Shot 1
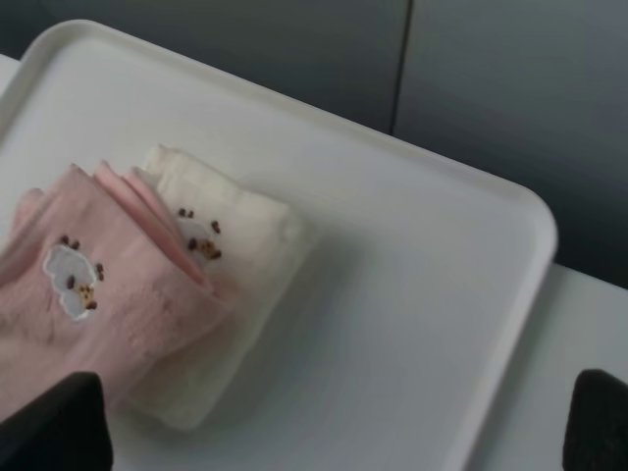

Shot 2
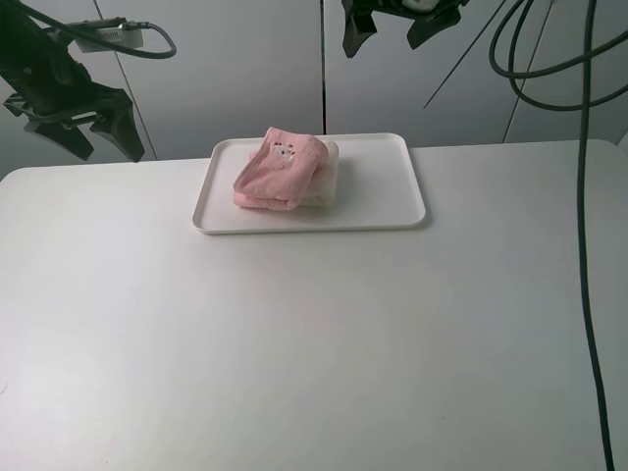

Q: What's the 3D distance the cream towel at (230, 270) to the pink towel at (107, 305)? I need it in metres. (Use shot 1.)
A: 0.069 m
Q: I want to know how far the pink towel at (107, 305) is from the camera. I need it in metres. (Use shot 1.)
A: 0.307 m
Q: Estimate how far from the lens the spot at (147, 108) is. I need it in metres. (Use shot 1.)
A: 0.411 m
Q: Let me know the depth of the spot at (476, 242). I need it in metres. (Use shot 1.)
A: 0.380 m
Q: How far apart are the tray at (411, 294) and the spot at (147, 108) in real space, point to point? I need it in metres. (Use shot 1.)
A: 0.218 m
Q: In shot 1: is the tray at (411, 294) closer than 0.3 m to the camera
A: nope
